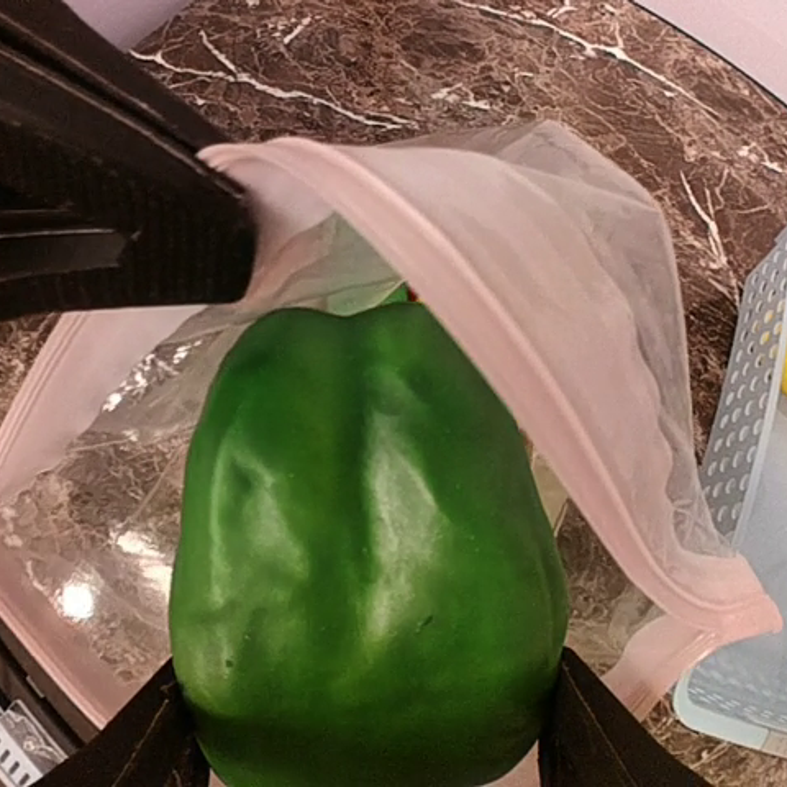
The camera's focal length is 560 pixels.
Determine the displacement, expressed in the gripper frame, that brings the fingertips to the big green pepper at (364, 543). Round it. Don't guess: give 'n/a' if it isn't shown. left: 0 centimeters / up: 4 centimeters / back: 1 centimeter
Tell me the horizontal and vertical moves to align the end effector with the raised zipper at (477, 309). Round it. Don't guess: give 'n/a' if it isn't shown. right: 1 centimeter / up: 7 centimeters
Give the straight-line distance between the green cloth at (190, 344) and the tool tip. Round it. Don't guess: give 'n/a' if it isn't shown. n/a
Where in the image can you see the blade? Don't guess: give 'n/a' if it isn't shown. n/a
